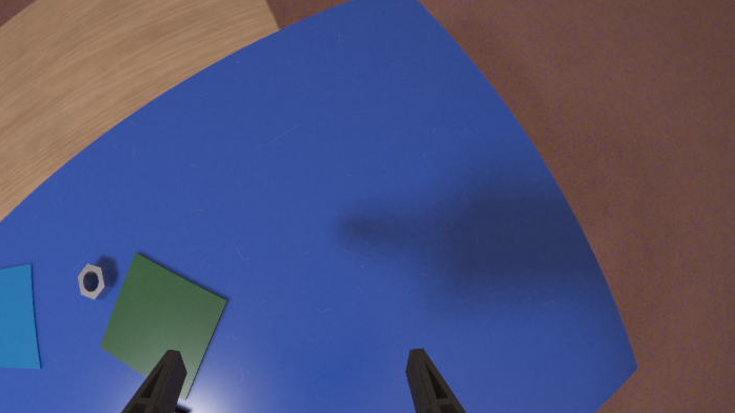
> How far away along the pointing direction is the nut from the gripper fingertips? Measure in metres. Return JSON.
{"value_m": 0.116}
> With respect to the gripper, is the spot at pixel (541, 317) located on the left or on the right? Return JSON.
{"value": "right"}
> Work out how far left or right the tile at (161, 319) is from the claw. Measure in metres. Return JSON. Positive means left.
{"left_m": 0.107}
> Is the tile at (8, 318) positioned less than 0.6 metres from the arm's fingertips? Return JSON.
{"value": true}
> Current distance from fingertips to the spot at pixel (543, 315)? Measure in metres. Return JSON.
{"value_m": 0.217}
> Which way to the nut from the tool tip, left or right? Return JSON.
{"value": "left"}
